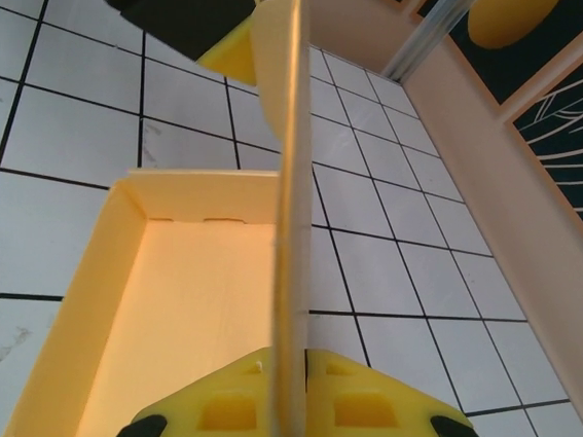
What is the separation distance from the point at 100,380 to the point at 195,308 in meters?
0.056

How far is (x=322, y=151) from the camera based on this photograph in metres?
0.525

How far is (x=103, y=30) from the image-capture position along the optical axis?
0.442m

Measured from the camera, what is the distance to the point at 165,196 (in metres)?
0.236

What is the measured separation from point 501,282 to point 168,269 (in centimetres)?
49.2

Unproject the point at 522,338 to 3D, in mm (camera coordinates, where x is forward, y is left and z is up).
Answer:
(505, -291, -151)

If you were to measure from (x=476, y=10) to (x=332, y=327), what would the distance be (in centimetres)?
68.1

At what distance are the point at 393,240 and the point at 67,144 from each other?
0.356 meters

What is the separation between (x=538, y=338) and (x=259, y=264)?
1.537ft

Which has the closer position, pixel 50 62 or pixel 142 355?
pixel 142 355

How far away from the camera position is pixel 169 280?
22.5 centimetres

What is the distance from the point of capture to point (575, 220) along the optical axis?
1.784 ft

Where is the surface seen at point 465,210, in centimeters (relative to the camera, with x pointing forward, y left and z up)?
(63.4, -27.1, 1.3)

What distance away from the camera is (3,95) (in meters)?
0.328

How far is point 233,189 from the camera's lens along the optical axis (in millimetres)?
231

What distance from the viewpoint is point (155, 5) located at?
6.66 inches

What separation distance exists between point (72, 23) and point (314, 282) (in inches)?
14.49

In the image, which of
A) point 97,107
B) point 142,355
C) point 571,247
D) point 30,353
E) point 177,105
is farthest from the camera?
point 571,247

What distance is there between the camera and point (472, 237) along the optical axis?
1.953 ft

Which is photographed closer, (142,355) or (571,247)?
(142,355)

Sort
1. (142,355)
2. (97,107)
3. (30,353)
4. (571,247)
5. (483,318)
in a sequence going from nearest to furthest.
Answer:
(142,355) < (30,353) < (97,107) < (483,318) < (571,247)

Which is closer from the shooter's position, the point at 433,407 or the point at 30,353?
the point at 433,407

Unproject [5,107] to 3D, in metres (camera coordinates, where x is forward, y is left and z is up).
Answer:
(0.323, 0.230, 0.089)
